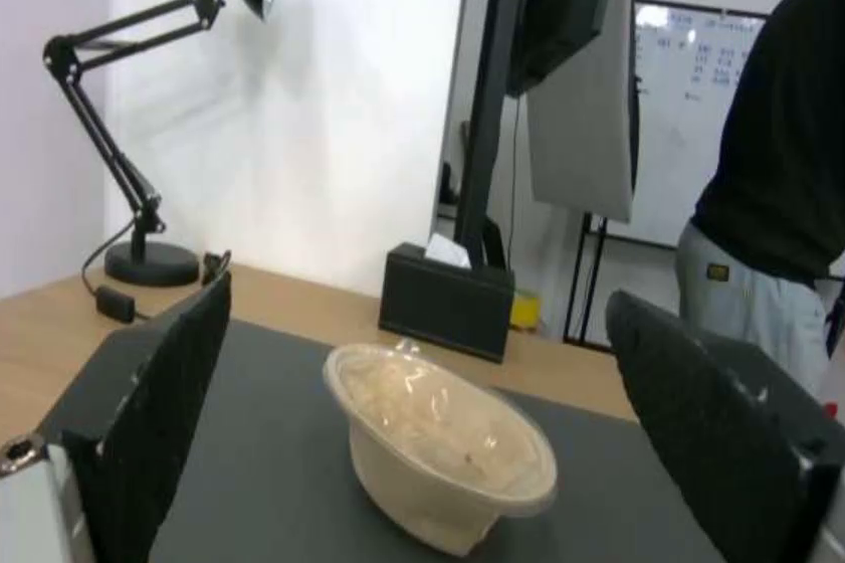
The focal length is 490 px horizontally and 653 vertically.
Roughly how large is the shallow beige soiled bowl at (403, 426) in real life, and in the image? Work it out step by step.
Actual span ≈ 18.4 cm
Edges: (324, 367), (522, 516)
Apparent span = √((522 - 324)² + (516 - 367)²) = 248 px
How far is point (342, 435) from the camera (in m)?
0.490
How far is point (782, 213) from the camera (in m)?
1.191
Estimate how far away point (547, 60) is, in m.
0.967
